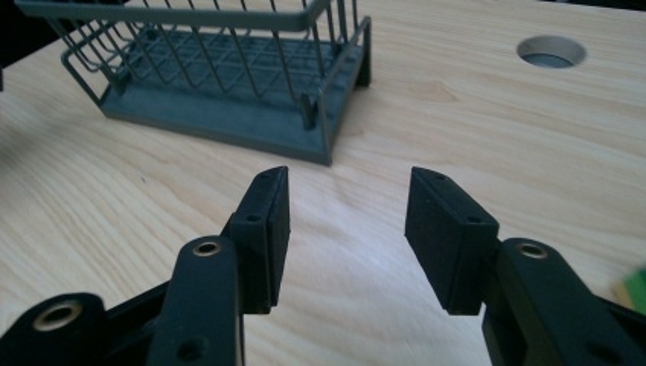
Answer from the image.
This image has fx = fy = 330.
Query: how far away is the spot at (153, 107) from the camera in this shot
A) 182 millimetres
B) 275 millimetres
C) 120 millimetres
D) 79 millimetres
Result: B
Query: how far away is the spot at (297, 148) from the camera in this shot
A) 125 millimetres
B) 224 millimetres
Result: B
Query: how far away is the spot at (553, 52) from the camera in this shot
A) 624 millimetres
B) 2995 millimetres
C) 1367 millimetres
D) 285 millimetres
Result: D
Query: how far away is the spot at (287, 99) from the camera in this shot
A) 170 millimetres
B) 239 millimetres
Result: B
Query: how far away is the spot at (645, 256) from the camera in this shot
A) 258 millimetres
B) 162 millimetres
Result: B
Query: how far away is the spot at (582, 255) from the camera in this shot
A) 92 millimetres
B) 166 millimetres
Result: B
